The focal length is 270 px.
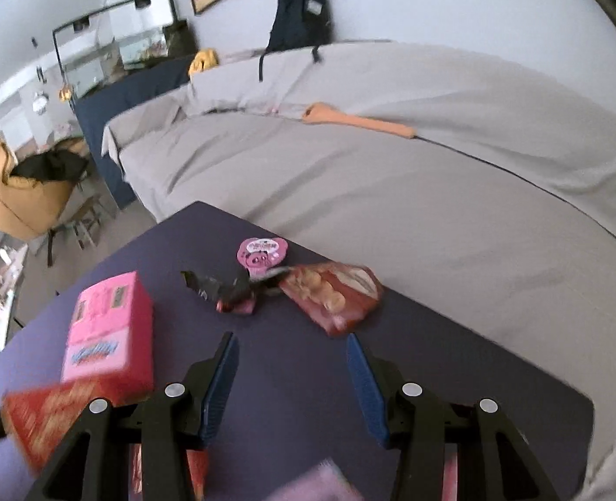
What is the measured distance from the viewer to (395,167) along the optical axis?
0.487m

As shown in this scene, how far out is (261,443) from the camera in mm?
142

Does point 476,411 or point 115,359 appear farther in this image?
point 115,359

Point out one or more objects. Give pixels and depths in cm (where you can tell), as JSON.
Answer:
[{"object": "pink round lid", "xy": [260, 250], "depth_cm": 27.4}, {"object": "grey-covered sofa", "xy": [379, 174], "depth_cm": 46.9}, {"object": "backpack", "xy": [301, 12]}, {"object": "black wrapper", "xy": [221, 290], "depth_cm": 22.4}, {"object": "red snack wrapper", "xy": [330, 295], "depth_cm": 22.0}]

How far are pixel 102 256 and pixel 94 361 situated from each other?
1509mm

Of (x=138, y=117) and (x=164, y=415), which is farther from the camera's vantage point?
(x=138, y=117)

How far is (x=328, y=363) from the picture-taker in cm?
18.8

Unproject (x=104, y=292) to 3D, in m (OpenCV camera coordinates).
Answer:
(-0.186, 0.035, 0.194)

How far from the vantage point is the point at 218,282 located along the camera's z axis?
0.230m

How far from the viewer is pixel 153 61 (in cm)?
142.5

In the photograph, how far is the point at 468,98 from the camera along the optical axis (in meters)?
0.511

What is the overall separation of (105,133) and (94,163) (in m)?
0.285

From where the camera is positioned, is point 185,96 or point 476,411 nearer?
point 476,411

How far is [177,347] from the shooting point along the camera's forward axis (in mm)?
205

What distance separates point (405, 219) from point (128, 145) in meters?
1.608

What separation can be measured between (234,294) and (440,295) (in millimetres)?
212

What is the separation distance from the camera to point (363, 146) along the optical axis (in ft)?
1.912

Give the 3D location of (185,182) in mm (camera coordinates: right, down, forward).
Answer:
(-327, -188, 664)
